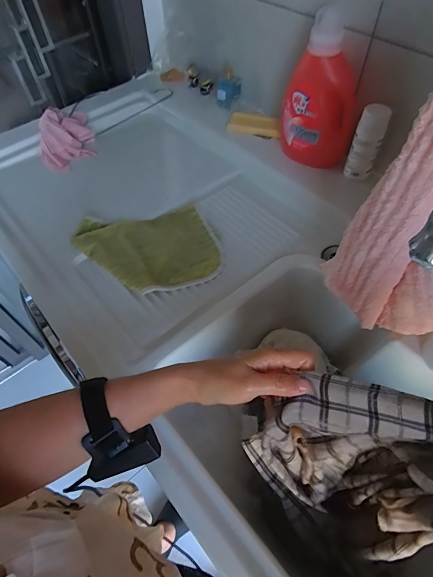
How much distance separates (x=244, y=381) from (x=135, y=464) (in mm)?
150

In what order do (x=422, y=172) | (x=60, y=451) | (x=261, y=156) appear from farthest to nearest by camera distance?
(x=261, y=156)
(x=422, y=172)
(x=60, y=451)

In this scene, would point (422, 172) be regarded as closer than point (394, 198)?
Yes

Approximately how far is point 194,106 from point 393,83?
491 millimetres

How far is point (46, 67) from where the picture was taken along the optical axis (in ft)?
2.644

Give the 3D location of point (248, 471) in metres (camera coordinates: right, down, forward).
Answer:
(0.052, 0.297, 0.562)

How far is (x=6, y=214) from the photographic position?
0.843 metres

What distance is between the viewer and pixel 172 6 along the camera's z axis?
2.687ft

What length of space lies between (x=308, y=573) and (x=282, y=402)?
0.347m

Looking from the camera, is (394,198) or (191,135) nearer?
(394,198)

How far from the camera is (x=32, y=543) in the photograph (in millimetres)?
230

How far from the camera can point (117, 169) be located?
90.4 cm

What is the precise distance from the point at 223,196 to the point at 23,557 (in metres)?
0.638

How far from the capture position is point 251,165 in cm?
76.4

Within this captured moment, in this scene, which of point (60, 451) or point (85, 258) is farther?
point (85, 258)

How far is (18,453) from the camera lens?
287 millimetres

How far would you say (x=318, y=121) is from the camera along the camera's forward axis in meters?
0.626

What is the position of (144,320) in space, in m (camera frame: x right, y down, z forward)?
(-0.115, 0.051, 0.555)

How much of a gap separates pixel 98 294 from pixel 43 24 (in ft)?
2.047

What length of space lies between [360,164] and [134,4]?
2.407ft

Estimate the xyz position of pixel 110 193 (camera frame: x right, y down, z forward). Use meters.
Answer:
(-0.289, -0.260, 0.940)

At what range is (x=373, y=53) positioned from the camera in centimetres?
55.9

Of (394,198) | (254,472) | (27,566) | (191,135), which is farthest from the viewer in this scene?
(191,135)
